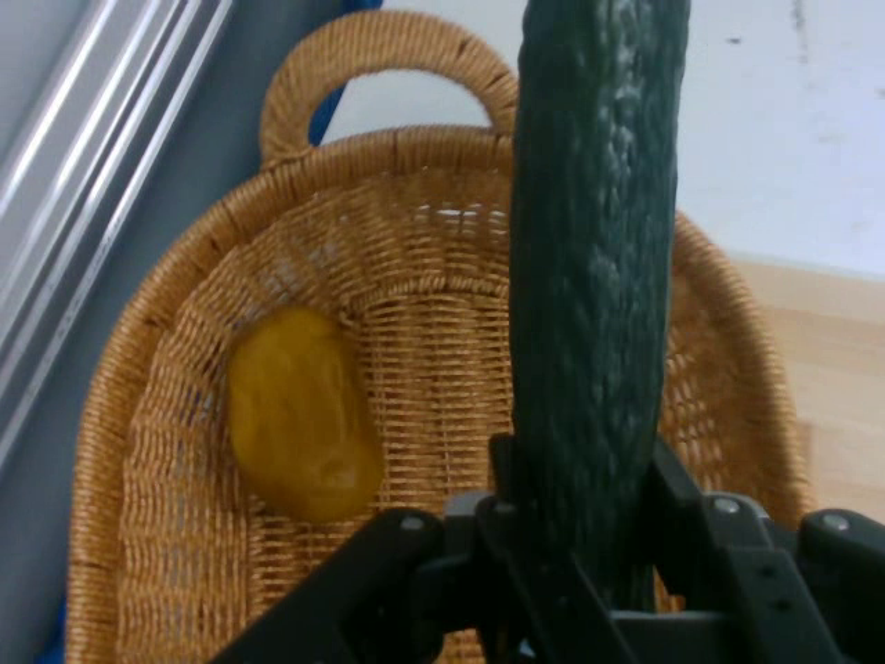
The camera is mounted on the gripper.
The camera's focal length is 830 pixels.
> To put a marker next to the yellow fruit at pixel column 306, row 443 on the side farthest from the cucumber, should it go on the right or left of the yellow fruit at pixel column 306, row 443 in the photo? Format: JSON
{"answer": "left"}
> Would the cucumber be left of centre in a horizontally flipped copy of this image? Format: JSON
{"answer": "yes"}
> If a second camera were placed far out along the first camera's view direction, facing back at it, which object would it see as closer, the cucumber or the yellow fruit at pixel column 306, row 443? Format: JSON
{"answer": "the yellow fruit"}
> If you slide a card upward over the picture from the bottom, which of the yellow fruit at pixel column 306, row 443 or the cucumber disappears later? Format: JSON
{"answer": "the cucumber"}
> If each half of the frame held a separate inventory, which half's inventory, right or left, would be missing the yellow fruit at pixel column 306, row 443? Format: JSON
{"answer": "right"}
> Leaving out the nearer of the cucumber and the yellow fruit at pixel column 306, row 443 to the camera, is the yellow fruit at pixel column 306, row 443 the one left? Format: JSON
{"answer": "yes"}
